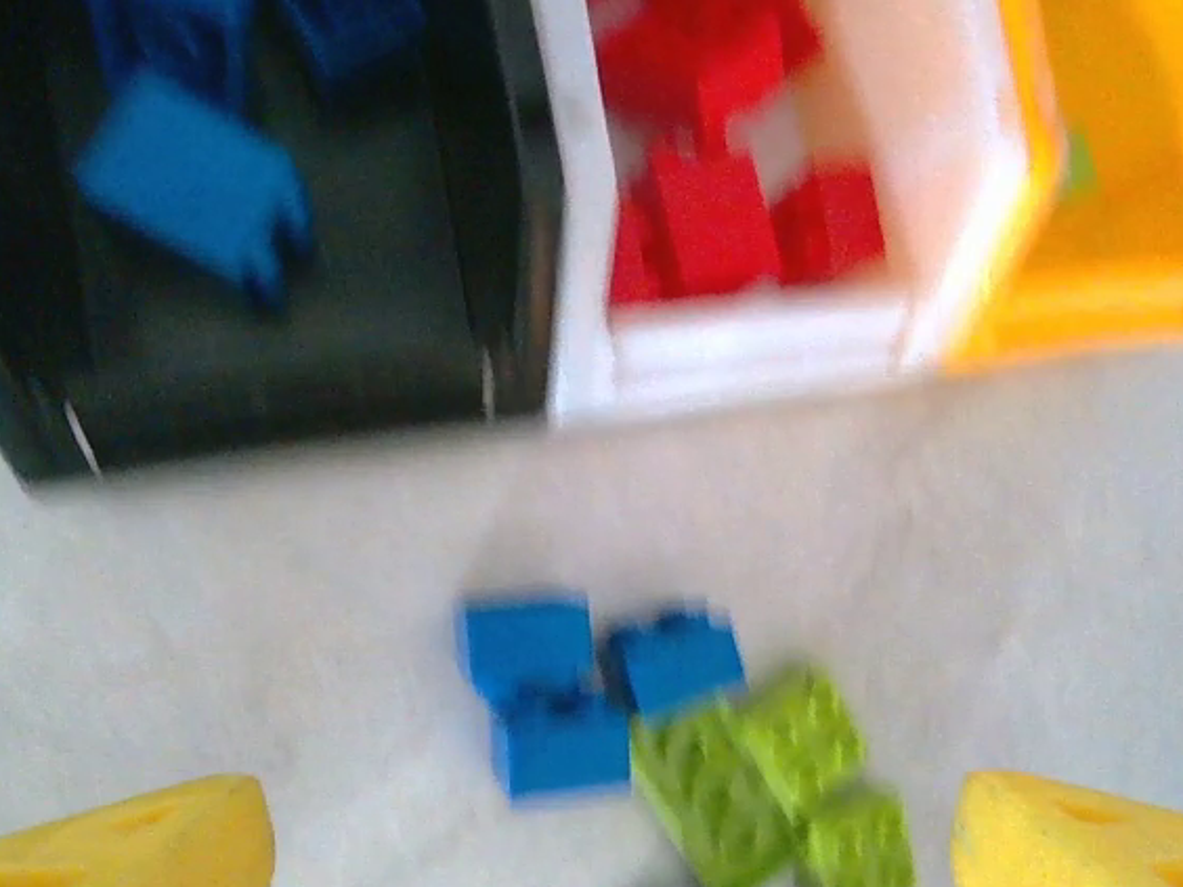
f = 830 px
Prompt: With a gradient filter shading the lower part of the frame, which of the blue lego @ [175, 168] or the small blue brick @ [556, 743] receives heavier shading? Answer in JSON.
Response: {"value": "the small blue brick"}

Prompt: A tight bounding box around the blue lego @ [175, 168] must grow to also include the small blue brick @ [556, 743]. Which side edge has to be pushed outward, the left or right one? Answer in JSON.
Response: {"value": "right"}

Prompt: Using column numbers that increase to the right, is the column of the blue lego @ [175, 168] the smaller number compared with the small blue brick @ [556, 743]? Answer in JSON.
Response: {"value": "yes"}

